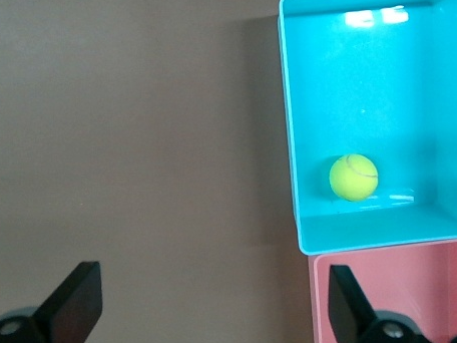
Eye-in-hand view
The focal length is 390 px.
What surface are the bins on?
They are on a plain, smooth grey-brown surface.
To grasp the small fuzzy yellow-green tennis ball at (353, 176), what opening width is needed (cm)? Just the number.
6.7
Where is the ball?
The ball is inside the blue bin.
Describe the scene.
A blue bin holding a yellow-green tennis ball sits on the right, with a pink bin just below it in the view. The left side is a bare grey-brown surface. Two black gripper fingers reach in from the bottom edge.
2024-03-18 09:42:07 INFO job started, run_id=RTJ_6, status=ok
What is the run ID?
RTJ_6
